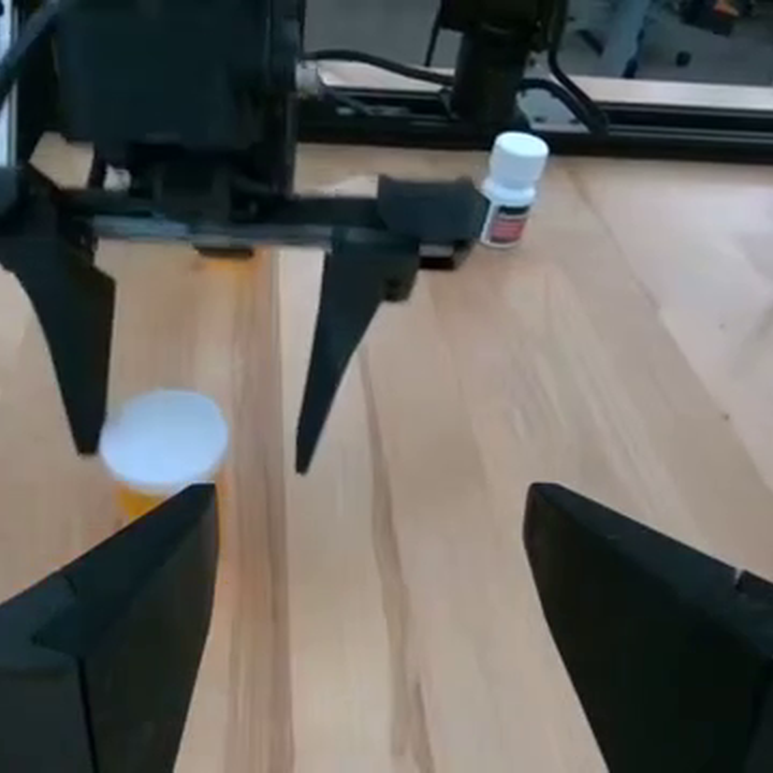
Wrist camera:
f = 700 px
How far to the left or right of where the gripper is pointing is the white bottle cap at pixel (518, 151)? 4.7 in right.
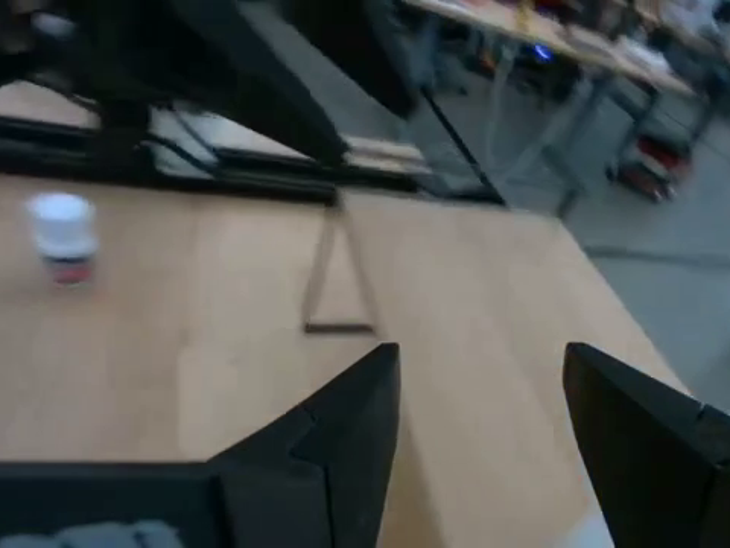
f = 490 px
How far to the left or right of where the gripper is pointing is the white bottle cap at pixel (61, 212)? 11.0 in left.
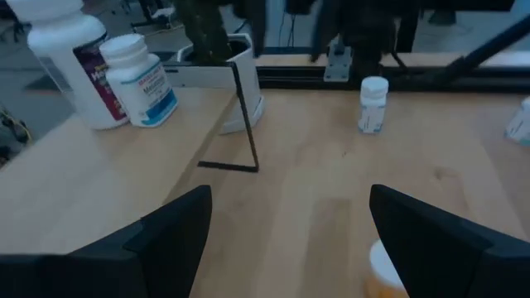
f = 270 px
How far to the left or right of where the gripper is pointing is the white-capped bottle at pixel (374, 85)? 6.0 in right.
